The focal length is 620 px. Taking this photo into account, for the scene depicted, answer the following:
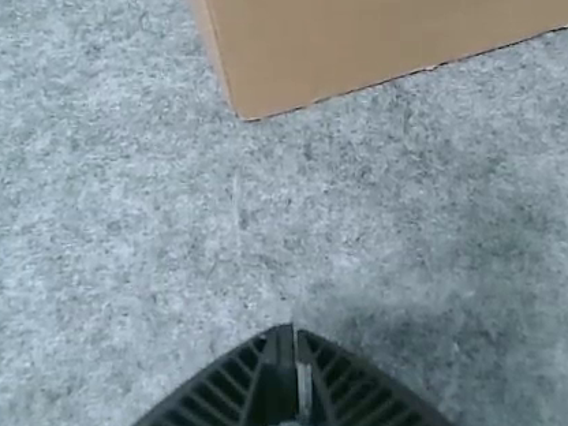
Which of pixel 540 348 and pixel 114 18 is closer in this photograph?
pixel 540 348

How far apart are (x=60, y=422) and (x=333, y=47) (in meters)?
0.128

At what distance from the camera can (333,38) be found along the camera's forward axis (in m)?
0.180

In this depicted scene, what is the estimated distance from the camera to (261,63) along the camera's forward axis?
0.181 m

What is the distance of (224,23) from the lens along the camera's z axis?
0.539 feet

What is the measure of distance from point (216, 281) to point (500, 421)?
0.086 meters

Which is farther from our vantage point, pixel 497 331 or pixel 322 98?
pixel 322 98

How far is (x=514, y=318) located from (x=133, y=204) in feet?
0.383

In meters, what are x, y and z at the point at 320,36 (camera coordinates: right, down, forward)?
(0.010, -0.050, 0.178)

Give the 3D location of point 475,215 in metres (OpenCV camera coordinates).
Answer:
(0.057, 0.001, 0.181)

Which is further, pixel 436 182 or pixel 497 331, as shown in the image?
pixel 436 182

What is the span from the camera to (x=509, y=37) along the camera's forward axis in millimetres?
205

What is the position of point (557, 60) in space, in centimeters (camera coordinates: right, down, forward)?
(9.2, -5.1, 20.4)

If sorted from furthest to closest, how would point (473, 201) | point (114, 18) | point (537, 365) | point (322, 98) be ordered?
point (114, 18) > point (322, 98) > point (473, 201) > point (537, 365)

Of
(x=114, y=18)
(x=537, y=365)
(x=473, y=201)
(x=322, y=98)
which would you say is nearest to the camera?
(x=537, y=365)

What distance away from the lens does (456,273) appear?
173mm

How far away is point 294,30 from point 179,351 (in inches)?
3.69

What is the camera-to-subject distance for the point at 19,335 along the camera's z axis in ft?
0.577

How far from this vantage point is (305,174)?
19.2cm

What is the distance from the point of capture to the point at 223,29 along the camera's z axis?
0.166m

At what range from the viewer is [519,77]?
203mm

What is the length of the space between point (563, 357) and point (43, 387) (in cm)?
13.9

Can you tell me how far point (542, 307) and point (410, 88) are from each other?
83 mm
